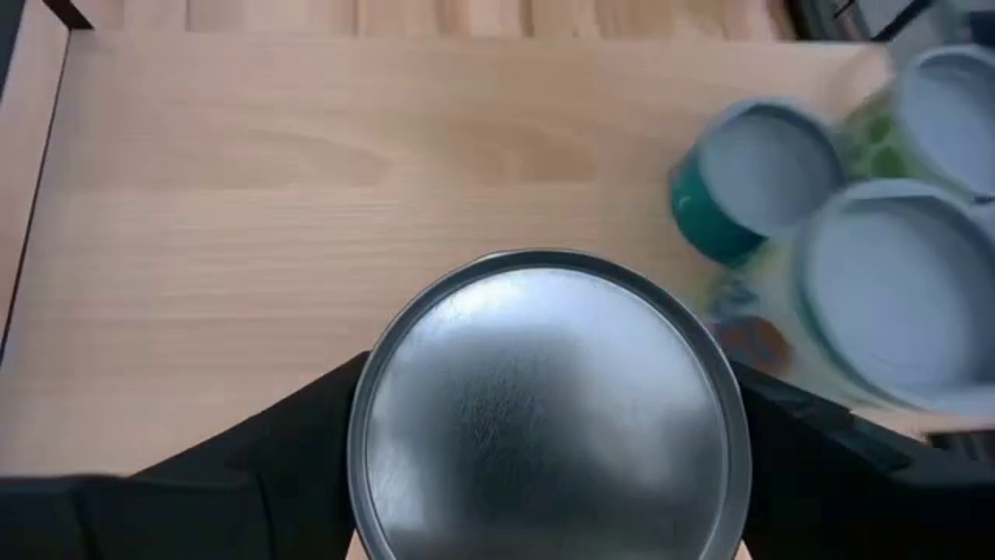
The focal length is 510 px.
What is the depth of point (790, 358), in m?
0.15
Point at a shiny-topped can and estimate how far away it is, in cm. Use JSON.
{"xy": [551, 441], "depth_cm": 7.9}
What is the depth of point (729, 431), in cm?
8.0
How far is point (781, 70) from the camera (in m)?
0.27
